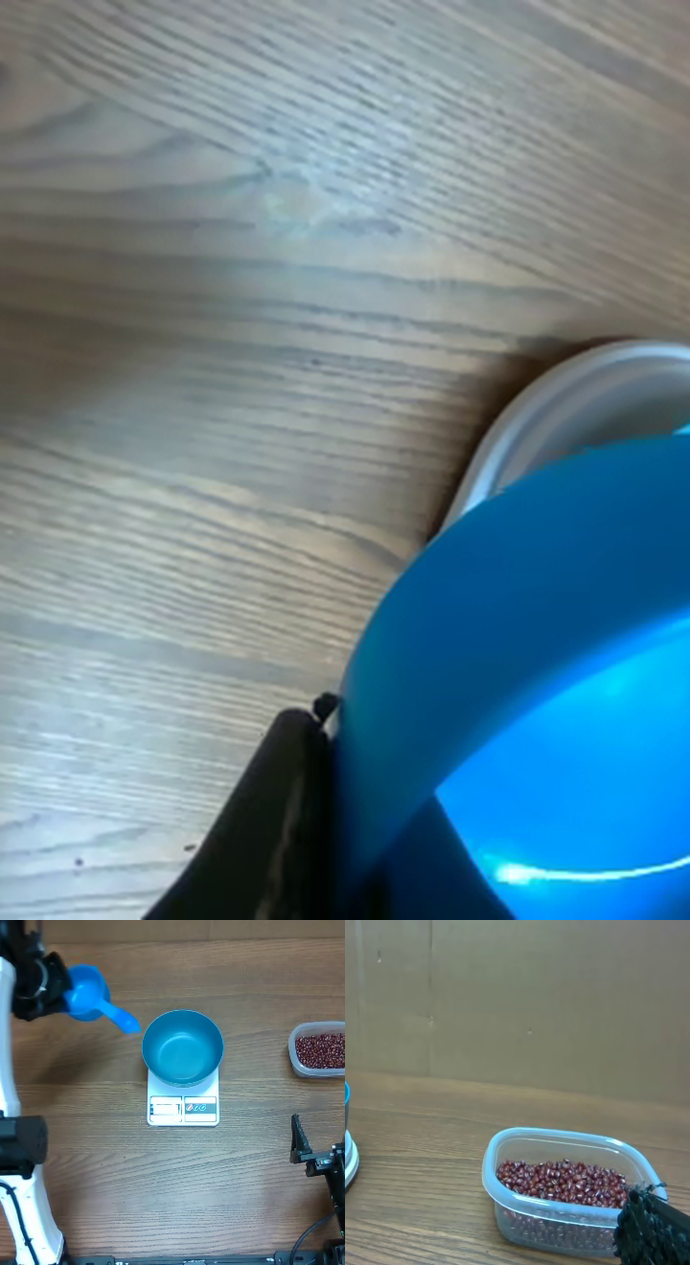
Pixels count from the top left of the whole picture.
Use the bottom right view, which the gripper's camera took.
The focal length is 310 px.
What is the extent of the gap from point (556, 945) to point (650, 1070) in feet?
0.96

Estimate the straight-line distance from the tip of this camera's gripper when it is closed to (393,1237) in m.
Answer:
0.24

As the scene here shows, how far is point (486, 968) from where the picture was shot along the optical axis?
0.55 metres

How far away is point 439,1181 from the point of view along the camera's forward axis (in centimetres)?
35.8

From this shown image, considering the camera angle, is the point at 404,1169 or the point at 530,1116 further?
the point at 530,1116

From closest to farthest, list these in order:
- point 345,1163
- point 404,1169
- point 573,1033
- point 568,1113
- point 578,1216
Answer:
1. point 578,1216
2. point 345,1163
3. point 404,1169
4. point 568,1113
5. point 573,1033

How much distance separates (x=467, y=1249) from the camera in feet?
0.94

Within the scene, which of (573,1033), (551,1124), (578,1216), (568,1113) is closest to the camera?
(578,1216)

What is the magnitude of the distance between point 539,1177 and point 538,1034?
334mm

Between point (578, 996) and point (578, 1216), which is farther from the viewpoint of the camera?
point (578, 996)

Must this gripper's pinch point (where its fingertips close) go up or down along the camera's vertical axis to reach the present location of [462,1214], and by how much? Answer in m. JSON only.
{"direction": "down", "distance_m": 0.094}

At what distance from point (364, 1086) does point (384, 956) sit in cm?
24.4

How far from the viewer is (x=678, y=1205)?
0.38 meters

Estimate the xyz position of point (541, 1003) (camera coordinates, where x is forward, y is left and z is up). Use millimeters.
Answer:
(576, -42, 161)

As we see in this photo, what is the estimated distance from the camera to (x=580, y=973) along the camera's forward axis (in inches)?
21.91

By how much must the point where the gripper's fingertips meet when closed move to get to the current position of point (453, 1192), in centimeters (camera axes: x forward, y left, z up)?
(25.4, 5.9, -8.0)

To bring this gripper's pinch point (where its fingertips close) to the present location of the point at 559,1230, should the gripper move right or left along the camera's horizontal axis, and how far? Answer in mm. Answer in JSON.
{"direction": "right", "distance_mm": 49}

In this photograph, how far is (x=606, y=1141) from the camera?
35.4 cm

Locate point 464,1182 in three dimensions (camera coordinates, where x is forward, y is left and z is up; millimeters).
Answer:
(363, 63, -107)

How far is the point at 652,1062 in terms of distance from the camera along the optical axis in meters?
0.62

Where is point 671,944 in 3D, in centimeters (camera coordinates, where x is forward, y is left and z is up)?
(53.9, -24.6, 24.0)

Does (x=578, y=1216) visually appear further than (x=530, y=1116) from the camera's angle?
No

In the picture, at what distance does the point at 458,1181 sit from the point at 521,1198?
131 millimetres

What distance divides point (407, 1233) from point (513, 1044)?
1.328ft

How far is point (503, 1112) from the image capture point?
0.53 metres

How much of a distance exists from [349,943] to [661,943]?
0.54 metres

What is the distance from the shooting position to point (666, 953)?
54.4cm
